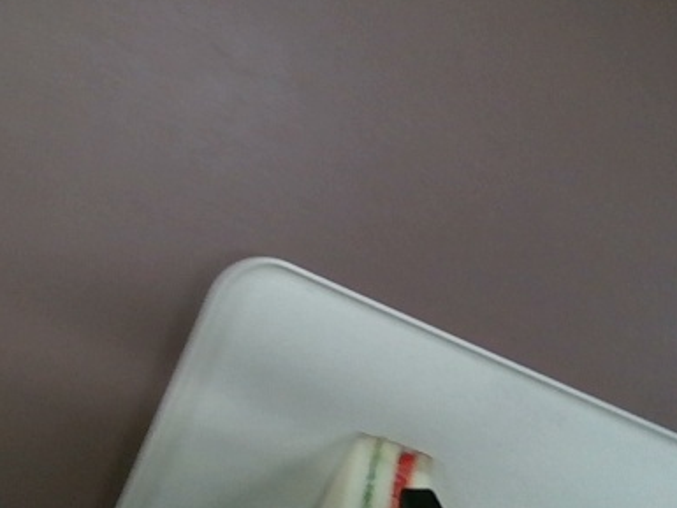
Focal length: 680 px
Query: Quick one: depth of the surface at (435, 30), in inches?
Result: Somewhere near 16.1 in.
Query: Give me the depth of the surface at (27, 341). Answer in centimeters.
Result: Looks like 39.4 cm.
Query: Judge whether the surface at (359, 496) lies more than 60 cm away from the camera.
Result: nope
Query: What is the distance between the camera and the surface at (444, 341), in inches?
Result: It's 16.7 in away.
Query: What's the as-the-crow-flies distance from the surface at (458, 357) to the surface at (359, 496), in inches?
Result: Estimated: 4.0 in.
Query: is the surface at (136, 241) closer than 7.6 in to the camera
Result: nope
